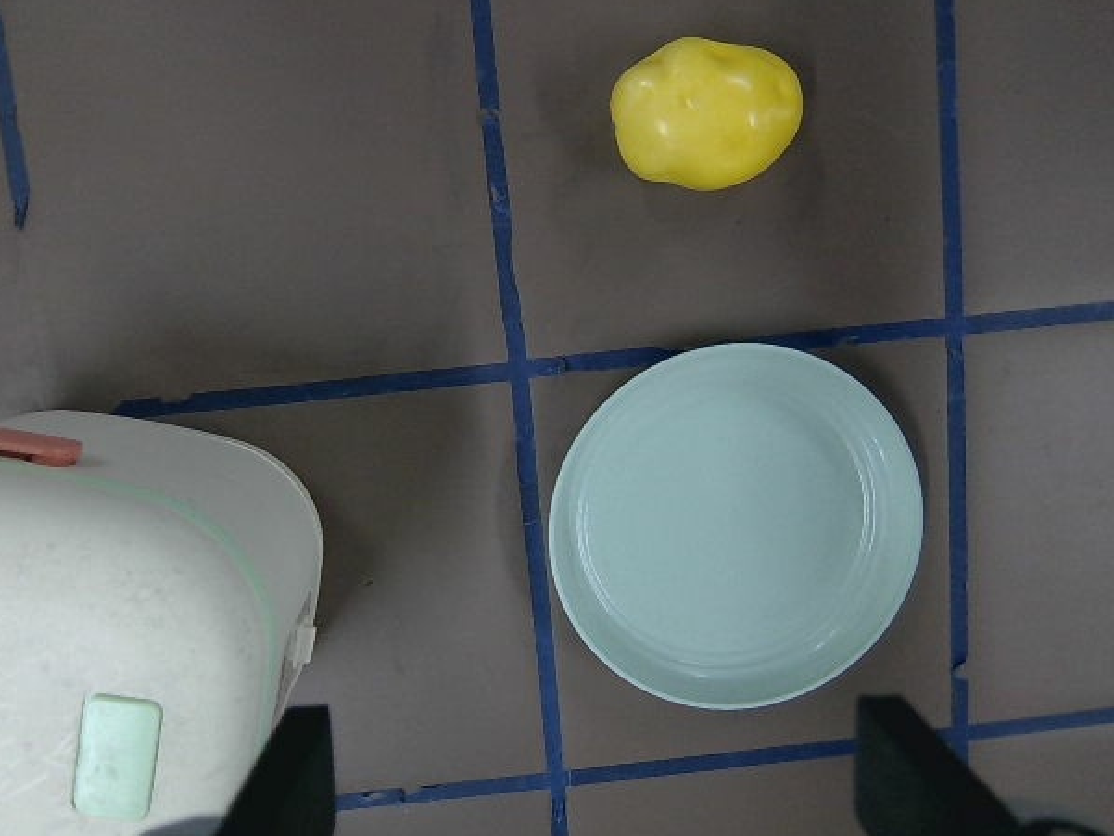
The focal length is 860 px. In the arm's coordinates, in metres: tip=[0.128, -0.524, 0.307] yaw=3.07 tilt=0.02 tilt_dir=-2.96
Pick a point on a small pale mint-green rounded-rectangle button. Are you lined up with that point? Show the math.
Small pale mint-green rounded-rectangle button: at (119, 727)
Where the gripper would land: (540, 463)
Gap right in the picture ≈ -0.149 m
Gap up in the picture ≈ -0.058 m
Picture right, in the arm's axes = (cos(yaw), sin(yaw)) = (cos(3.07), sin(3.07)) = (-0.997, 0.072)
Picture up, in the arm's axes = (-sin(yaw), cos(yaw)) = (-0.072, -0.997)
Move = gap right · picture right + gap up · picture up = -0.149 · (-0.997, 0.072) + (-0.058) · (-0.072, -0.997) = (0.153, 0.047) m
Target = tip + move = (0.128, -0.524) + (0.153, 0.047) = (0.281, -0.477) m
Distance to move = √(0.153² + 0.047²) = 0.160 m
Lined up (within 0.02 m)? 0.160 ≥ 0.02, so no
